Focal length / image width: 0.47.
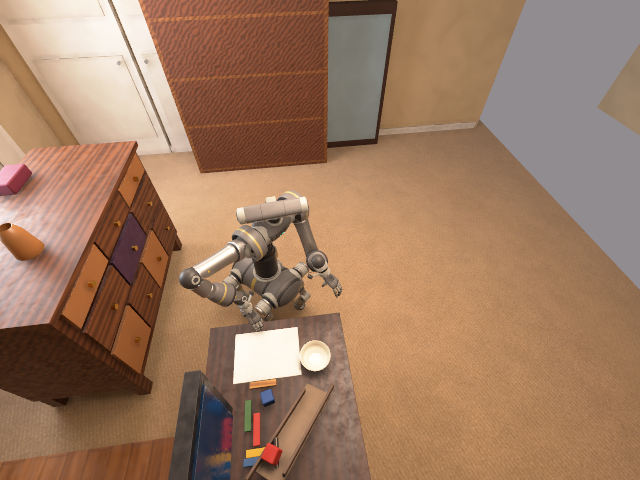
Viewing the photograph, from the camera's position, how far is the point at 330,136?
4127mm

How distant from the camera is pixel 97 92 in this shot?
353.2 cm

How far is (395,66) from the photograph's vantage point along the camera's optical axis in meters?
3.82

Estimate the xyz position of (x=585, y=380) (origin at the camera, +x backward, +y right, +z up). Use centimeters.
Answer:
(-225.6, 191.4, -101.3)

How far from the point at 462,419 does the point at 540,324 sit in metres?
1.08

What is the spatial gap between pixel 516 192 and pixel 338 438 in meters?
3.44

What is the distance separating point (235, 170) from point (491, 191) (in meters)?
3.09

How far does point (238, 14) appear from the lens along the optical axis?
9.045 feet

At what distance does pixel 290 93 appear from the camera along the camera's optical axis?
3.33 meters

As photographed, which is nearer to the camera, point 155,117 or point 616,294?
point 616,294

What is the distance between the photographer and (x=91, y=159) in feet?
7.08

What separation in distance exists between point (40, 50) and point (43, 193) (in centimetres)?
238.3

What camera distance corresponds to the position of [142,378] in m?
2.12

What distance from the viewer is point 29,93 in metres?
3.52

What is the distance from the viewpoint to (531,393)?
220.2cm

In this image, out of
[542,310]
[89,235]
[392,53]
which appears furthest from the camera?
[392,53]

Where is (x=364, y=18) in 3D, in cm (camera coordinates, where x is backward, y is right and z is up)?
(-318.1, 45.2, 225.1)

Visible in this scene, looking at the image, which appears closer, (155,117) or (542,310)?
(542,310)

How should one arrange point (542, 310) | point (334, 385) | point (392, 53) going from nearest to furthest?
point (334, 385) < point (542, 310) < point (392, 53)

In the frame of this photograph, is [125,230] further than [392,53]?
No

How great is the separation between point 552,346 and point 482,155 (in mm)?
2598

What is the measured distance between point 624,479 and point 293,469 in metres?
2.08

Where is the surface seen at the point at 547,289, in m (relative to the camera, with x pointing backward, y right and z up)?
(-2.762, 2.007, -0.437)
